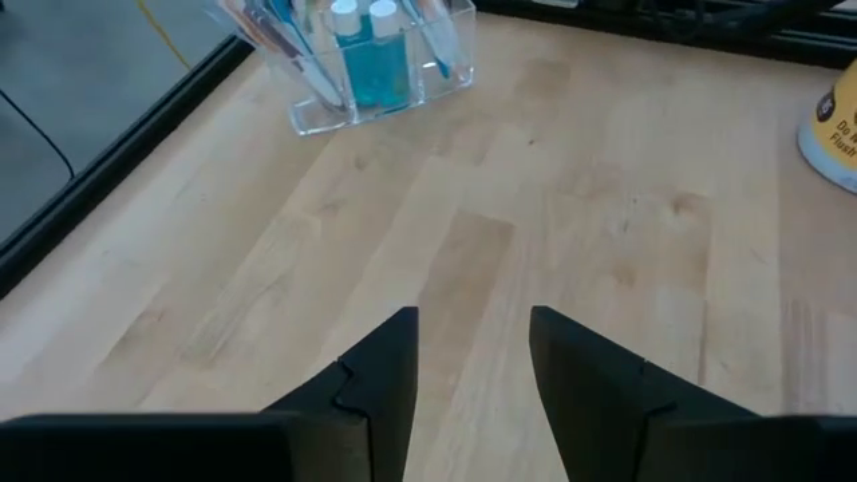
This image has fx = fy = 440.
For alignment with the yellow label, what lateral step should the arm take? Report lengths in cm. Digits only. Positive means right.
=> 29.8
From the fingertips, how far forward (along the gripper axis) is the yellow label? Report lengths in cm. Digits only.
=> 24.6
